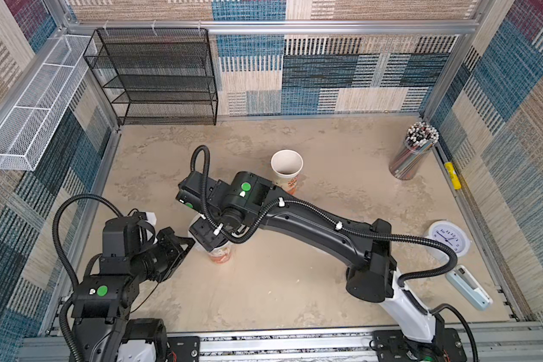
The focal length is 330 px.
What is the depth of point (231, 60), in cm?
108.6
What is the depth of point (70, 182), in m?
0.982
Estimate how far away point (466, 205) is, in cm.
105.0
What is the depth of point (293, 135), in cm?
118.3
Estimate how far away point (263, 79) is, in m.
1.149
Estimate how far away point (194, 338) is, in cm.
76.9
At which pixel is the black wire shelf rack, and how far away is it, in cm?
(149, 76), 112.5 cm
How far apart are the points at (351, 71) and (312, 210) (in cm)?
76.2
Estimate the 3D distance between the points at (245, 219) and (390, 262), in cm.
26.9
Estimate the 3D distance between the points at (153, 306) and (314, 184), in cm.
57.2
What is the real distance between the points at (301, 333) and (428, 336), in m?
0.291
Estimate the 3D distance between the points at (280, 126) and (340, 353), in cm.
72.9
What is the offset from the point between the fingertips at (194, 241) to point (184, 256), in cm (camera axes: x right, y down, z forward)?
-0.4, 0.7, -7.9
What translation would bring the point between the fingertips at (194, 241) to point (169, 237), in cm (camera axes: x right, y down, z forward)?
-3.1, -3.5, -9.5
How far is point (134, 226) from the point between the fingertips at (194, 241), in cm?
19.8
